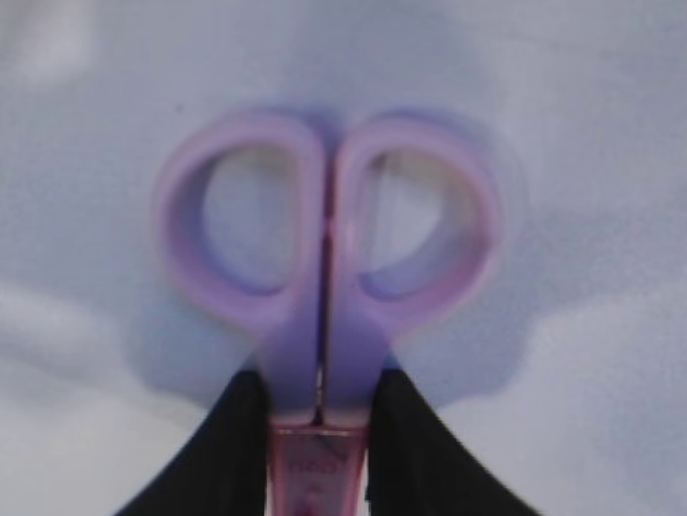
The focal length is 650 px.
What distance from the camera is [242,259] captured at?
0.102m

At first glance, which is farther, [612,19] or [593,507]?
[593,507]

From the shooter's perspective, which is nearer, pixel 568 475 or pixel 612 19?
pixel 612 19

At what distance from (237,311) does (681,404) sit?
8.1 cm

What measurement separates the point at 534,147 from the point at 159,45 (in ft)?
0.182

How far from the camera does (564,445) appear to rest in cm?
12.4

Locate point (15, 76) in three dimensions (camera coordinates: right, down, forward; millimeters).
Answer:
(-47, -26, 91)

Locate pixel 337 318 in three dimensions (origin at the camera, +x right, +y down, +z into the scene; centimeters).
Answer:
(-0.1, 0.9, 10.2)

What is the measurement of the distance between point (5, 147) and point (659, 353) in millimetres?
111

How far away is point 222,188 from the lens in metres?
0.096

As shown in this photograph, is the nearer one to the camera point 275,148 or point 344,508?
point 275,148

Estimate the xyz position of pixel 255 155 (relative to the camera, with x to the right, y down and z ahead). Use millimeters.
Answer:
(-13, -15, 94)

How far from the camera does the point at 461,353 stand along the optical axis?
0.114 metres

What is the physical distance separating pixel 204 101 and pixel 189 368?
49 mm

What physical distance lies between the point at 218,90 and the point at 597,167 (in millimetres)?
57

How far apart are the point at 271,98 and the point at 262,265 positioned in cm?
2.6

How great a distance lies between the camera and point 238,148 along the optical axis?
9.3 centimetres

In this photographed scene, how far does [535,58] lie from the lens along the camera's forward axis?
0.298 feet

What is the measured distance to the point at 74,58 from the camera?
9.0 cm

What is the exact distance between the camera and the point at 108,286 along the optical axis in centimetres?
10.7

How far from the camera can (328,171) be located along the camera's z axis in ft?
0.310
